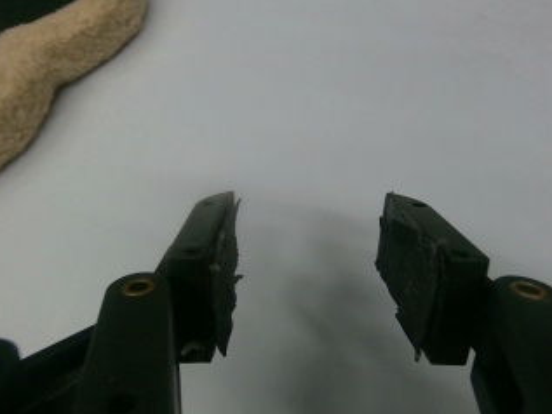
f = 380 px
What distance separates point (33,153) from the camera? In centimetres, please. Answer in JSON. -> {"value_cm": 18.4}
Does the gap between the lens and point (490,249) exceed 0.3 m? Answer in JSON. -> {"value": false}
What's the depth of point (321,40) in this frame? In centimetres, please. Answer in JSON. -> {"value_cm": 21.6}
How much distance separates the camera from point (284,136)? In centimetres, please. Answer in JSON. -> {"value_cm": 18.1}
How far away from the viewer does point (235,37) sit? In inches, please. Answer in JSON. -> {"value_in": 8.7}
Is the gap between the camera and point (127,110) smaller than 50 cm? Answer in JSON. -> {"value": true}
